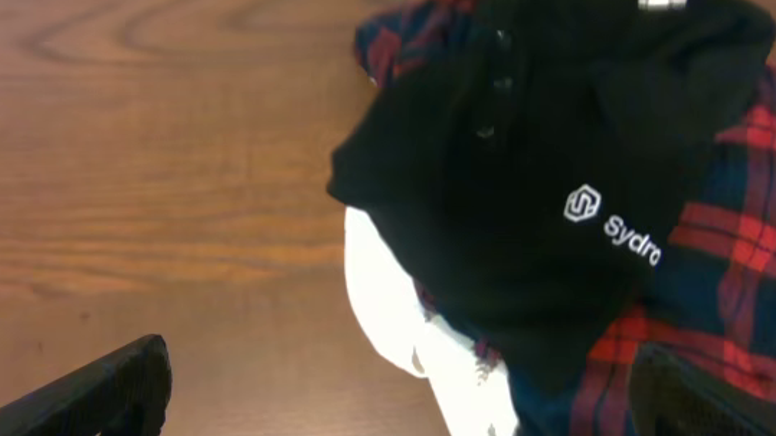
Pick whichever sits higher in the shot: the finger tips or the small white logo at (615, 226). The small white logo at (615, 226).
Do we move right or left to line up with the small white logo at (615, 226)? Right.
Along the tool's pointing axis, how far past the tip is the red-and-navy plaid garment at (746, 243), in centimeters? 16.6 cm.
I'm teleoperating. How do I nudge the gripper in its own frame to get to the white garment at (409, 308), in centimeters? 0.7 cm right / 12.9 cm down / 19.6 cm forward.
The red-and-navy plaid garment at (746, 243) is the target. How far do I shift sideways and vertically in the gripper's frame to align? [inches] 8.0 in right / 2.4 in down.
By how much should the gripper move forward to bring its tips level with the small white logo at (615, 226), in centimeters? 16.9 cm.
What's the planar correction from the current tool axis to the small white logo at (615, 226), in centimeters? 12.5 cm right / 5.1 cm down.
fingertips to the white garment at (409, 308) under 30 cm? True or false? True.
